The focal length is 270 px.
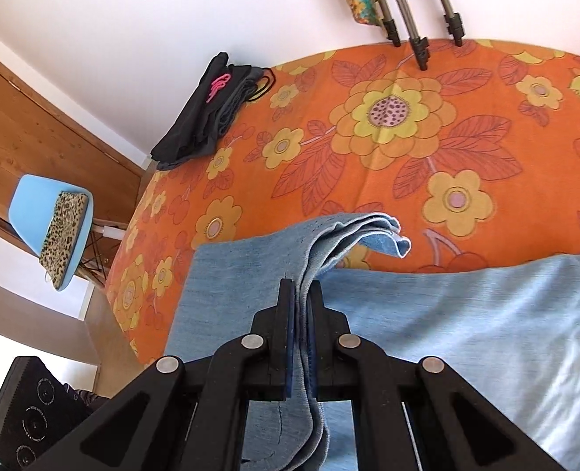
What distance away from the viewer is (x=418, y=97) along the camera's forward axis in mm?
286

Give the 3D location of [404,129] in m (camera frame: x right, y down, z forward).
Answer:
(0.136, -0.125, 0.282)

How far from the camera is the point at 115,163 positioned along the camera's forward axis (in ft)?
5.093

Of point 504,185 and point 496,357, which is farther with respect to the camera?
point 504,185

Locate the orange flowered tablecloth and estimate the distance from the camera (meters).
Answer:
(405,117), 0.288 meters

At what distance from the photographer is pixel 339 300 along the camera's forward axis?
0.769 feet

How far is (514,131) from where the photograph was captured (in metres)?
0.203

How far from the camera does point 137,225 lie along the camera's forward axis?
599 mm

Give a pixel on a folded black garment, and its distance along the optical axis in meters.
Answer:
[206,113], 0.471 meters

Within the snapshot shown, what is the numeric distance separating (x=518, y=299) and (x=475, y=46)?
14.63 inches

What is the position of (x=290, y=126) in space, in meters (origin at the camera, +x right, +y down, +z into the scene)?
(0.000, -0.168, 0.394)

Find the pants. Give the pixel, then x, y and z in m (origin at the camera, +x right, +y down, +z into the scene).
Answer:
(493, 328), at (0.154, 0.074, 0.154)

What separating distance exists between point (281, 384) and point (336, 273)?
0.612 feet

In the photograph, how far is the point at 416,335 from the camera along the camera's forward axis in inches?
7.24

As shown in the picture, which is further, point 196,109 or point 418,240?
point 196,109

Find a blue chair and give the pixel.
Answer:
(44, 221)

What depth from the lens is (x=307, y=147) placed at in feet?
1.162

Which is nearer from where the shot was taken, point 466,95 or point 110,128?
point 466,95

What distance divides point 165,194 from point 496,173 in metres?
0.601

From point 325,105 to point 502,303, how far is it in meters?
0.349

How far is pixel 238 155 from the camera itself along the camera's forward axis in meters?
0.442
